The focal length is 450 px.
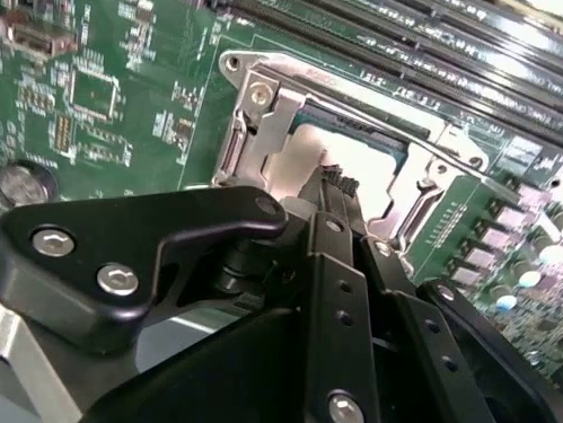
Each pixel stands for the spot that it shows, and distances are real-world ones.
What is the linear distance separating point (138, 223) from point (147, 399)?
3.8cm

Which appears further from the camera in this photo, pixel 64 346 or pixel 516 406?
pixel 516 406

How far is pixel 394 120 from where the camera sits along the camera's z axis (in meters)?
0.156

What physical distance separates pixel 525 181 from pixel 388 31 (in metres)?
0.075

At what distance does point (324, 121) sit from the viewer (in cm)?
15.6

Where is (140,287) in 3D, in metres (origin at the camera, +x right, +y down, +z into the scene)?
(-0.024, 0.013, 0.075)

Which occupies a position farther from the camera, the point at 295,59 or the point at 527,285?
the point at 527,285

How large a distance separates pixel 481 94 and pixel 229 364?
0.125 metres

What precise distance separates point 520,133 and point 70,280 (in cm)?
14.8

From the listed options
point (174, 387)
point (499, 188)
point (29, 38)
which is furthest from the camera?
point (499, 188)

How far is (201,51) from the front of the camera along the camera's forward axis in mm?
153

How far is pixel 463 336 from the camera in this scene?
108 mm

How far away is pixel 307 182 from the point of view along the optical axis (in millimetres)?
159

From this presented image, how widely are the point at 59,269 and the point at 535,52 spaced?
0.147 metres

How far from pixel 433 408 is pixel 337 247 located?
4.8 cm

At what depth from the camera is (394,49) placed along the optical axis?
5.64 inches

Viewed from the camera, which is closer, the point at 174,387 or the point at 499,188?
the point at 174,387

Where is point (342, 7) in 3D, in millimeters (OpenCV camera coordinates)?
(19, -63, 138)

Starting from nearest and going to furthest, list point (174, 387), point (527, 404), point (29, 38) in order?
1. point (174, 387)
2. point (527, 404)
3. point (29, 38)

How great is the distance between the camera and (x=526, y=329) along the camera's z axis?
0.202 m

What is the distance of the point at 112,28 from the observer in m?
0.153

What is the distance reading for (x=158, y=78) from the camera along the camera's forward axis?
160 mm

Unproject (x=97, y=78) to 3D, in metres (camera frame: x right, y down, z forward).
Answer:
(-0.066, -0.048, 0.162)
